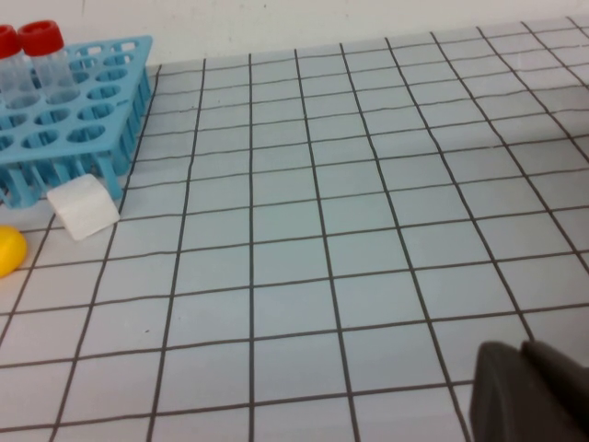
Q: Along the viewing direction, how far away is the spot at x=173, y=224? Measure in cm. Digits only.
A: 39
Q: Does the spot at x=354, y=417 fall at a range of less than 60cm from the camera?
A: yes
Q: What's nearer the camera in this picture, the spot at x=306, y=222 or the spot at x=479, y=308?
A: spot at x=479, y=308
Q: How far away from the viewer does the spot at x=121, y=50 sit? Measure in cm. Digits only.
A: 52
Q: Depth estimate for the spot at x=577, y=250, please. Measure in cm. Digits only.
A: 34
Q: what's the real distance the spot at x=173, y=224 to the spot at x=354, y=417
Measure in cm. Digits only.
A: 19
